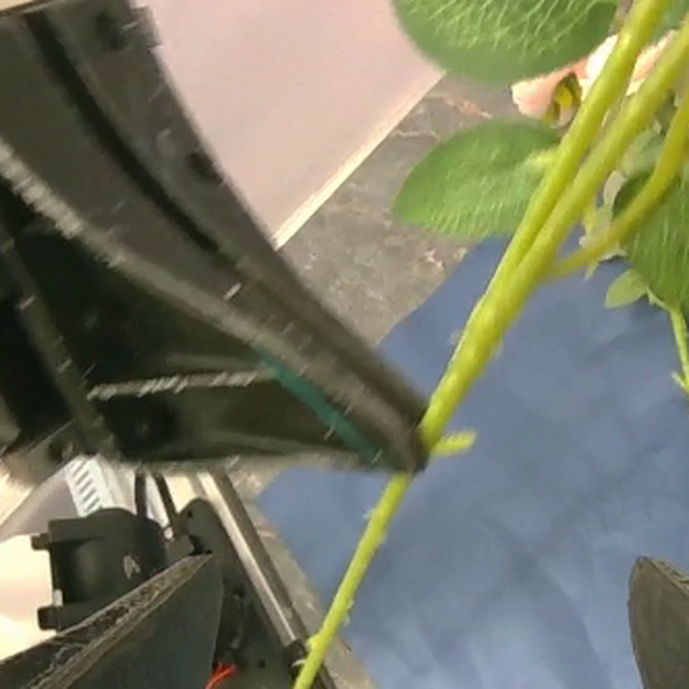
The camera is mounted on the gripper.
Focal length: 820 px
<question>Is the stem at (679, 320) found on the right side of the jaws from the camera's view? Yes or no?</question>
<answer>yes</answer>
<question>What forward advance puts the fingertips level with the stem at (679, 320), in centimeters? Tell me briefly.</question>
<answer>The approach-axis offset between the TCP and the stem at (679, 320) is 28.2 centimeters.</answer>
